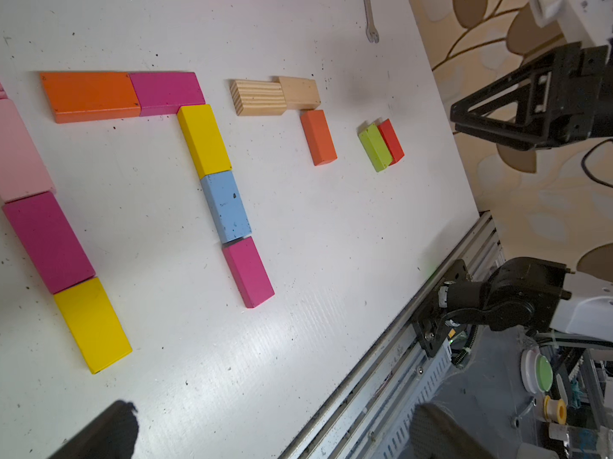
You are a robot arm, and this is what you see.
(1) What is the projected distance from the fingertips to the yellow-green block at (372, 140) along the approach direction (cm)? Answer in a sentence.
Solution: In the pointing direction, the distance still to close between the jaws and the yellow-green block at (372, 140) is 37.2 cm.
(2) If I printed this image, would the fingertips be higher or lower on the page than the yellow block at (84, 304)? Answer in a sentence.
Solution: The fingertips are lower in the image.
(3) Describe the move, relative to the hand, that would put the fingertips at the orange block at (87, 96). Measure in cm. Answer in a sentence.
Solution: Relative to the gripper's fingertips, the orange block at (87, 96) is positioned 14.1 cm left, 9.0 cm up and 18.0 cm forward.
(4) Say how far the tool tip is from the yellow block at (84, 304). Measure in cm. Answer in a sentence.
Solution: Measured from the fingertips, the yellow block at (84, 304) is 16.8 cm away.
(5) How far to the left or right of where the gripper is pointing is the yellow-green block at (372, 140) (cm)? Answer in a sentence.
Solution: The off-center distance of the yellow-green block at (372, 140) from the gripper centerline is 14.0 cm right.
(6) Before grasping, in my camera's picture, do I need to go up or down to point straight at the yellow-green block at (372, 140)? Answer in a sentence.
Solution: Going by the hand-eye camera, the hand must shift toward the yellow-green block at (372, 140) up.
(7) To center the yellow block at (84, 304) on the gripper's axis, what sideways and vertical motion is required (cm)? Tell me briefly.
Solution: You'd move 13.2 cm left and 3.0 cm down.
